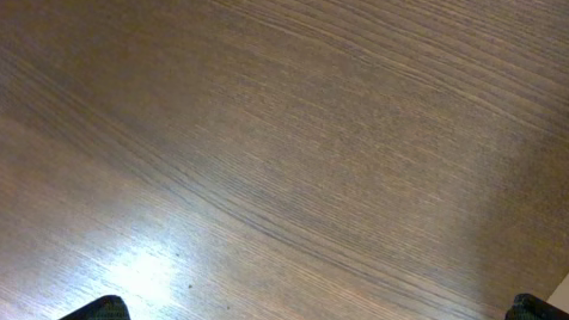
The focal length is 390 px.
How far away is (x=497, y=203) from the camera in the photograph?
0.902 ft

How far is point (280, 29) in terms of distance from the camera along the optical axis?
1.037 ft

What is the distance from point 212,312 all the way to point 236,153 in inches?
6.08

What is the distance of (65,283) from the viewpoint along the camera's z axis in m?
0.425

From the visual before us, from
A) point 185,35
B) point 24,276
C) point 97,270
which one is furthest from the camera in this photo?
point 24,276

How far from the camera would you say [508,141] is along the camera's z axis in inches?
10.55

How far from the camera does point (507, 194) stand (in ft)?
0.892

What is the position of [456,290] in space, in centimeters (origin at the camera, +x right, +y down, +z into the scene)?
(13.7, 10.4, 29.2)

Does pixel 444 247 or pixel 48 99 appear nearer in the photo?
pixel 444 247

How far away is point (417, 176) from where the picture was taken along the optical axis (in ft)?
0.960

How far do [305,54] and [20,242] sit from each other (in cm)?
36.5

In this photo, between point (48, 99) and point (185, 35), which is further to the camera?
point (48, 99)

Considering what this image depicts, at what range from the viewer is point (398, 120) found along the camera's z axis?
0.960 ft

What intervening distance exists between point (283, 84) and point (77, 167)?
227mm

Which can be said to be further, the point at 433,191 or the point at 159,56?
the point at 159,56

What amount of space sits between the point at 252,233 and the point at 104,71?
202 millimetres

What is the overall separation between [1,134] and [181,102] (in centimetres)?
21.2

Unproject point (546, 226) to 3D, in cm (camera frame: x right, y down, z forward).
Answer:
(19.4, 4.9, 26.5)

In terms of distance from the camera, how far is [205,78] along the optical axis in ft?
1.124

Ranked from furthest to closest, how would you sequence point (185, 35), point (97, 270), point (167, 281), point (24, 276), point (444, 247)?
point (24, 276) → point (97, 270) → point (167, 281) → point (185, 35) → point (444, 247)

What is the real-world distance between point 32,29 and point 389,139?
350 millimetres

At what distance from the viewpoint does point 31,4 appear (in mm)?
393

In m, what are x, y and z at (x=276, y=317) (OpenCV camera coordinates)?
(-0.006, 0.142, 0.347)
